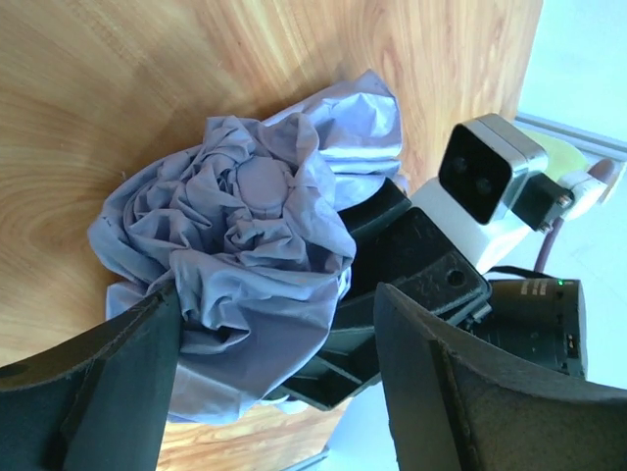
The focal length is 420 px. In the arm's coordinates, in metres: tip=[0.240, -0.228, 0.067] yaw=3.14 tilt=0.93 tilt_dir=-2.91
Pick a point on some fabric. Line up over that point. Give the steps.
Fabric: at (221, 221)
Spot straight below the gripper: (279, 289)
Gap right in the picture ≈ 0.000 m
Gap up in the picture ≈ 0.018 m
Picture right, in the arm's axes = (cos(yaw), sin(yaw)) = (cos(3.14), sin(3.14)) = (-1.000, 0.002)
Picture up, in the arm's axes = (-sin(yaw), cos(yaw)) = (-0.002, -1.000)
Move = gap right * picture right + gap up * picture up = 0.000 * (-1.000, 0.002) + 0.018 * (-0.002, -1.000) = (0.000, -0.018) m
Goal = tip + move = (0.240, -0.228) + (0.000, -0.018) = (0.240, -0.246) m
Distance to move = sqrt(0.000^2 + (-0.018)^2) = 0.018 m
Lined up already (within 0.02 m)? 0.018 < 0.02, so yes
